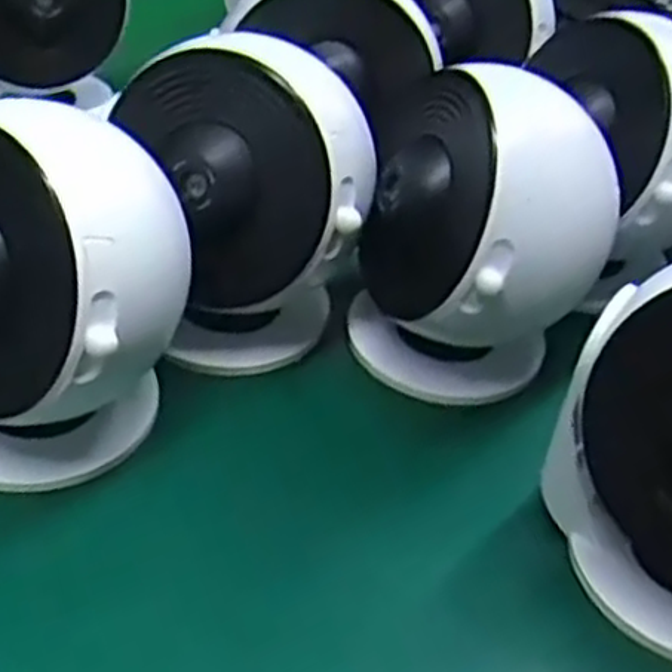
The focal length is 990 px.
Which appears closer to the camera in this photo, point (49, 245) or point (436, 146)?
point (49, 245)

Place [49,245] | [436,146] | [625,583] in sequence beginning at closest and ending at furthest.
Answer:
[49,245], [625,583], [436,146]

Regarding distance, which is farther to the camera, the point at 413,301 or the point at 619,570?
the point at 413,301

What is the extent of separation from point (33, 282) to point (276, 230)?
9.9cm

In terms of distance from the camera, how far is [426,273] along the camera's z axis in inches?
14.23

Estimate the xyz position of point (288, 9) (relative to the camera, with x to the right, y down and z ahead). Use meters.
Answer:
(-0.022, -0.148, 0.440)

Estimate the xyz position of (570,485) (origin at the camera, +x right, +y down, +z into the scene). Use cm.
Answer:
(8.0, 5.1, 33.9)

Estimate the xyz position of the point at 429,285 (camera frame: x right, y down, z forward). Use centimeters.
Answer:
(3.4, -1.9, 36.0)

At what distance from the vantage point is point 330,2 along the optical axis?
0.438m

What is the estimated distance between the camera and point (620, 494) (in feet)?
1.018

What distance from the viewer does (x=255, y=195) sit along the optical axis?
0.365 metres

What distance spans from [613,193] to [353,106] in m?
0.105

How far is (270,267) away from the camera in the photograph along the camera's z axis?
1.212ft

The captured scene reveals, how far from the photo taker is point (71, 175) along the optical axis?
11.91 inches

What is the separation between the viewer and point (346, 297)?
0.440 meters

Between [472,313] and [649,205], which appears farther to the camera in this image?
[649,205]

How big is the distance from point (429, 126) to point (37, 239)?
6.11 inches

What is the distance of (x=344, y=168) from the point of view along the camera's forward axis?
14.09 inches

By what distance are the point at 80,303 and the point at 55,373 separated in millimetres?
25

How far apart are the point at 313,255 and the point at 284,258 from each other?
0.44 inches

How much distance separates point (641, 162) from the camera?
1.306 feet

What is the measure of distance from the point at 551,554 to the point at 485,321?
0.278ft

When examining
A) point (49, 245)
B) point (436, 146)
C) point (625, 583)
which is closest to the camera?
point (49, 245)
